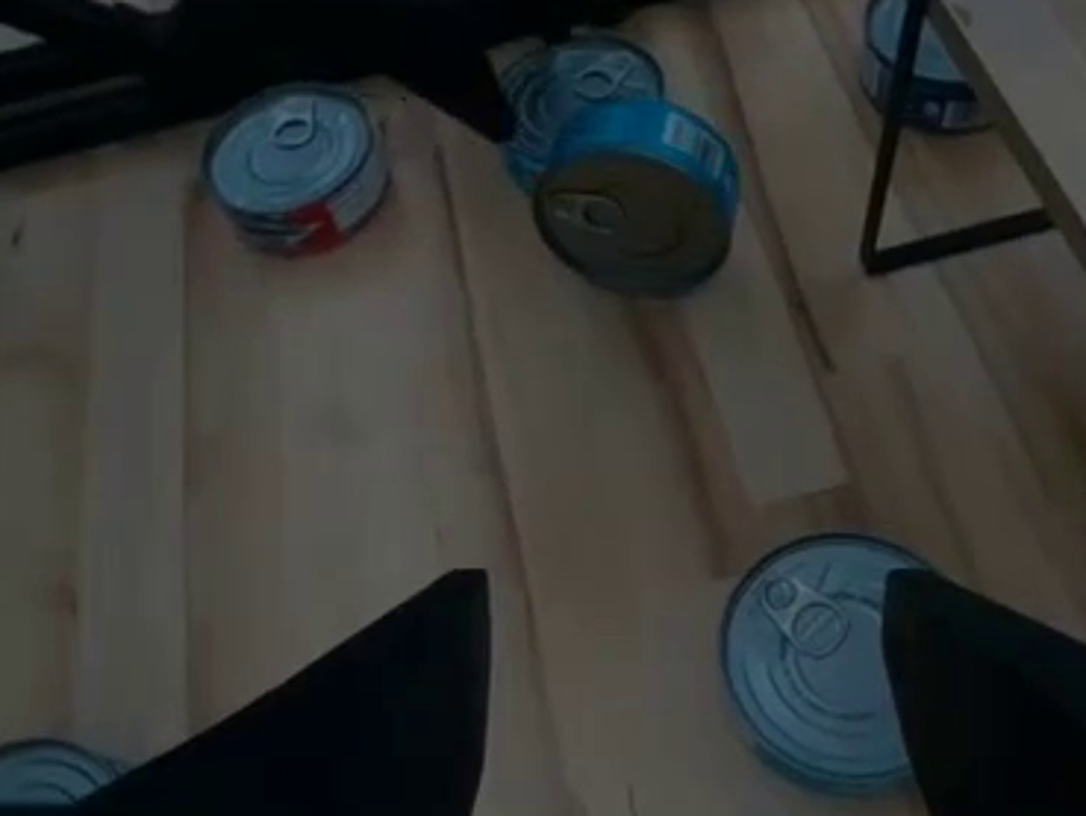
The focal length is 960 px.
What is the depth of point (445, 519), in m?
0.39
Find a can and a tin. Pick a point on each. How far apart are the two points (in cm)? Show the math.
Can: pixel (637, 187), depth: about 37.2 cm
Tin: pixel (295, 172), depth: about 45.4 cm
Gap across the image: about 16.2 cm
Depth gap = 45.4 - 37.2 = 8.2 cm
Straight-line distance = sqrt(gap across the image^2 + depth gap^2) = sqrt(16.2^2 + 8.2^2) = 18.2 cm
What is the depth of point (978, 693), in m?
0.08
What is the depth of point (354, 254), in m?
0.47
